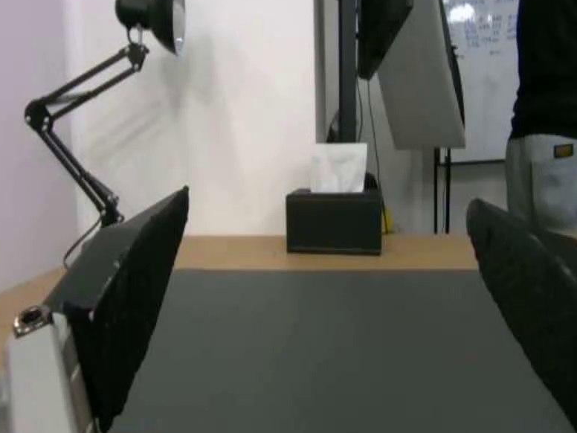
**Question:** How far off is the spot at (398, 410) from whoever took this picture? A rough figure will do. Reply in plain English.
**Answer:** It's roughly 31cm from the lens.

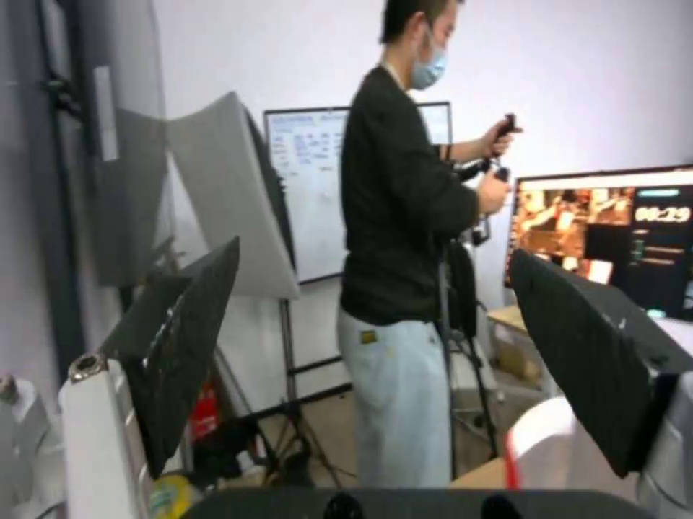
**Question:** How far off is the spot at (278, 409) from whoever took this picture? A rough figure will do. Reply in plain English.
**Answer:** It's roughly 284cm from the lens.

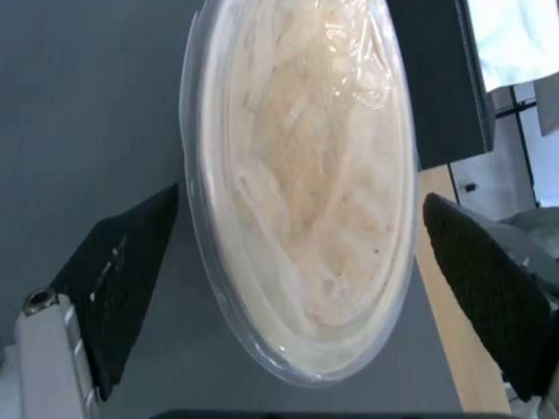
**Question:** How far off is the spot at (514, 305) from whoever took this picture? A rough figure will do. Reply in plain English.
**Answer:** It's roughly 9cm from the lens.

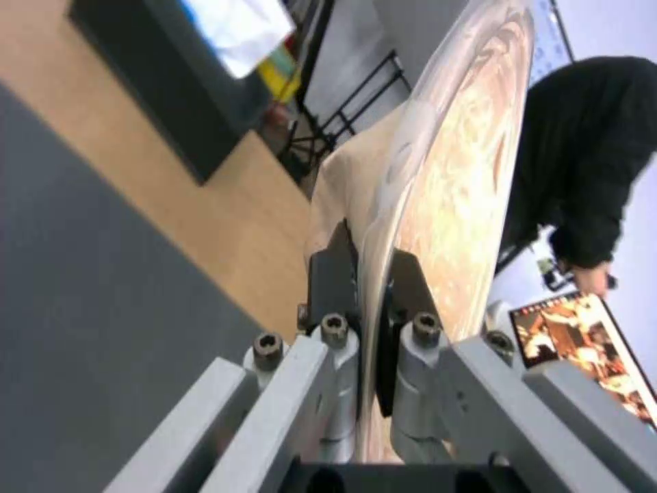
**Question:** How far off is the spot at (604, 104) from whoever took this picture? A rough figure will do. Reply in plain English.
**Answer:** It's roughly 87cm from the lens.

